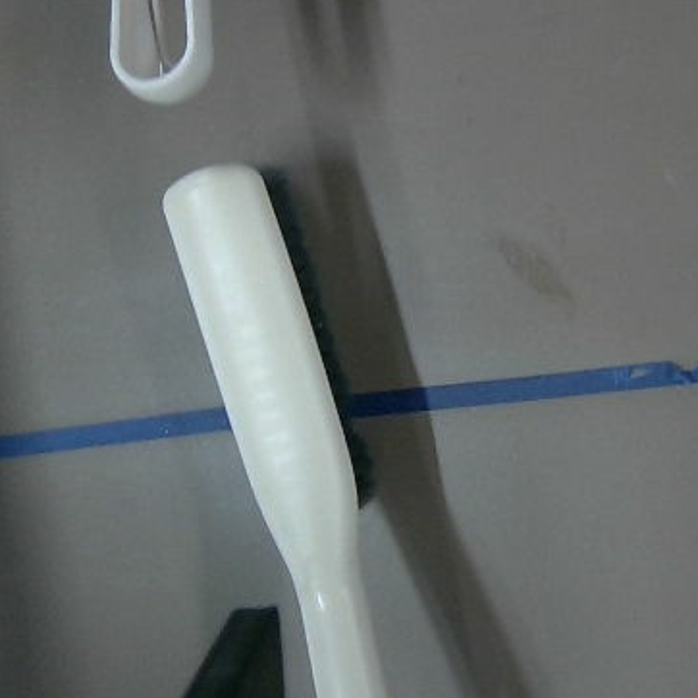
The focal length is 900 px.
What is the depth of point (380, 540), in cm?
36.5
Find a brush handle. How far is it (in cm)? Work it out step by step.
Position in the image: (241, 284)
Edges: (251, 479), (345, 451)
Span in pixels = sqrt((345 - 251)**2 + (479 - 451)**2) = 98 px
Real span ~ 3.6 cm
Distance = focal length * real span / span in pixels = 900 * 3.6 / 98 = 33.1 cm
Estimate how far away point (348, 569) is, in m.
0.34
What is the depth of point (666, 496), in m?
0.34
